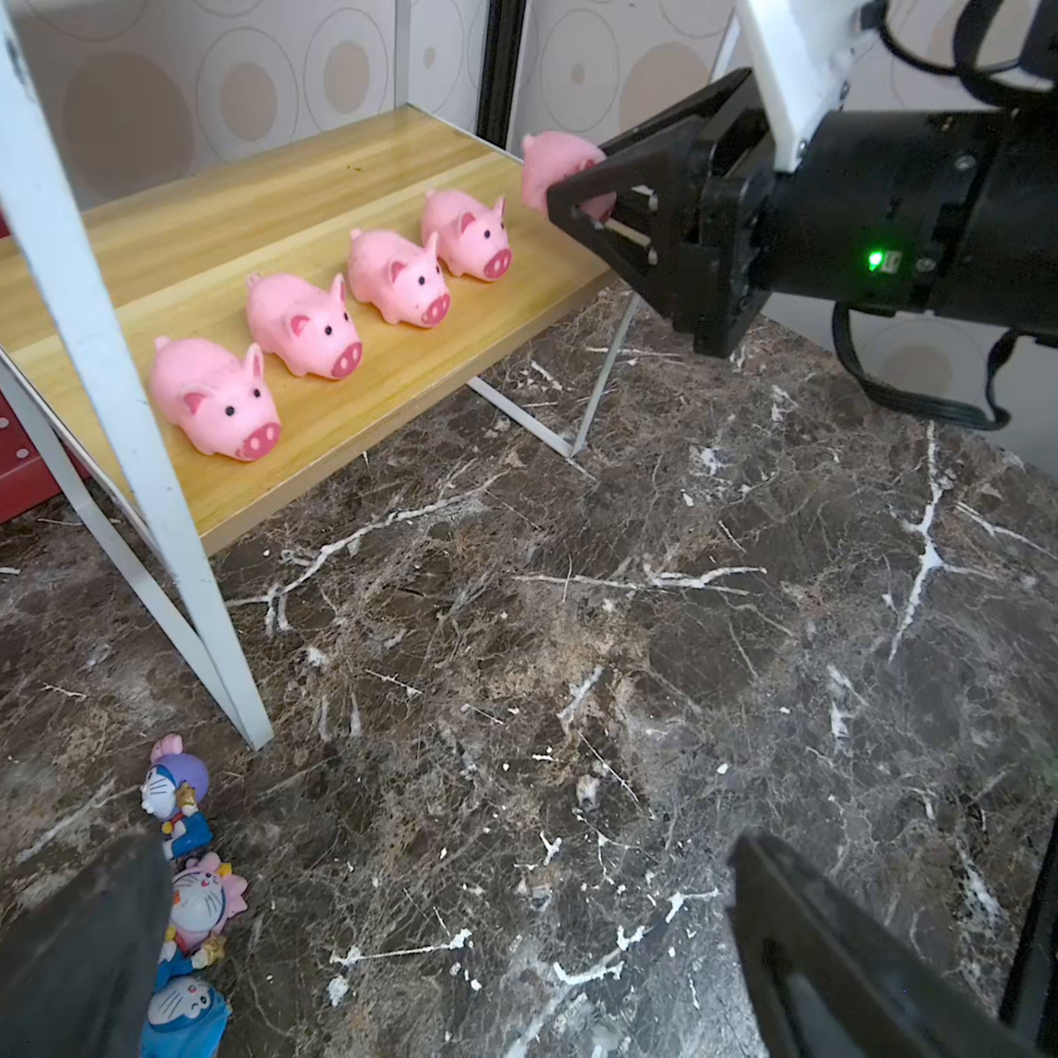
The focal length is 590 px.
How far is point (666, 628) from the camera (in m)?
0.371
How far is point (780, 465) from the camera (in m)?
0.461
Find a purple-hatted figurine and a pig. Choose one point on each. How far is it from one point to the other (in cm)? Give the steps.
Purple-hatted figurine: at (174, 787), depth ≈ 27.2 cm
Pig: at (297, 317), depth ≈ 21.5 cm
Difference in the image plane ≈ 19.7 cm
Depth difference = 27.2 − 21.5 = 5.7 cm
Total distance = √(difference in the image plane² + depth difference²) = √(19.7² + 5.7²) = 20.5 cm
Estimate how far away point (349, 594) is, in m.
0.368
